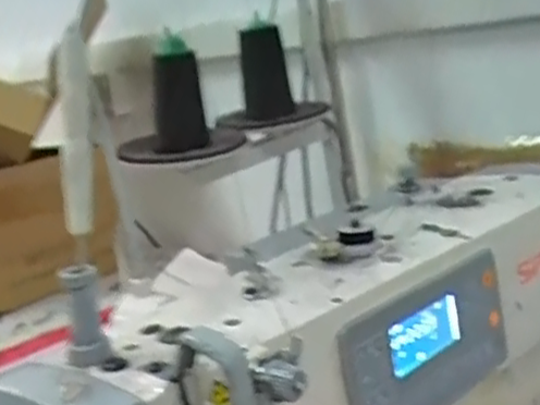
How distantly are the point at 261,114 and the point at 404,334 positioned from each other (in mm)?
485

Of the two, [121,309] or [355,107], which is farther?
[355,107]

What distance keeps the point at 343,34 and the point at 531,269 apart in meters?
0.710

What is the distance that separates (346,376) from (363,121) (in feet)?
2.840

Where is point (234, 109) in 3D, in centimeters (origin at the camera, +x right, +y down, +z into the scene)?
(-3.9, -10.4, 84.8)

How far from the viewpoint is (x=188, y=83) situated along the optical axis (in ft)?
2.330

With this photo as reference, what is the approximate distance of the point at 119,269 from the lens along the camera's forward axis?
122.5cm

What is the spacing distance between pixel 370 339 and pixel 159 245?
1185mm

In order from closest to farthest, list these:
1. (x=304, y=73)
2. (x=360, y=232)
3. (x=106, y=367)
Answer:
(x=106, y=367), (x=360, y=232), (x=304, y=73)

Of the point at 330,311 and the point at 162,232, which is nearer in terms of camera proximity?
the point at 330,311

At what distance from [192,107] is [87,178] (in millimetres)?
419

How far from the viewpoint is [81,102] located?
313 mm

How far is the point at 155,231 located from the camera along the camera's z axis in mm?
1516

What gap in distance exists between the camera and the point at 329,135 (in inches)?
35.10

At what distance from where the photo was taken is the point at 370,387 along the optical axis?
0.370 meters

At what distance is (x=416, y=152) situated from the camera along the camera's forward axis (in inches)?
42.27

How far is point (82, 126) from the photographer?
0.314 m

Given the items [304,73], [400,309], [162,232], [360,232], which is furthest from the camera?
[162,232]

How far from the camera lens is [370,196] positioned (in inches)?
48.49

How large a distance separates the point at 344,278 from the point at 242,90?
0.481 meters

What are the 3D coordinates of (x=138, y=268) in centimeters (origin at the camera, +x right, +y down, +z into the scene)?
(-21.5, 10.8, 124.3)

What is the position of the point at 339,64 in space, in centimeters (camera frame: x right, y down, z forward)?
(11.0, -22.0, 122.0)

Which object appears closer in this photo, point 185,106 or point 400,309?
point 400,309
